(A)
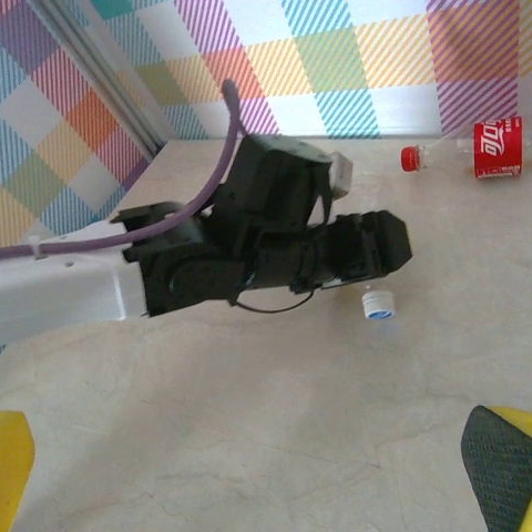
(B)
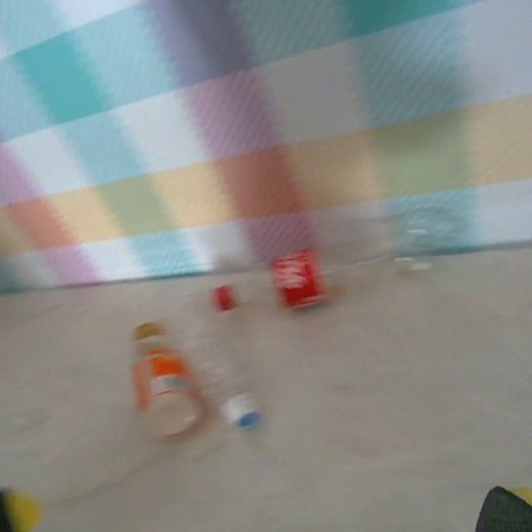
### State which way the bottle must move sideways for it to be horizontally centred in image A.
left

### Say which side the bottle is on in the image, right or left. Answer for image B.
left

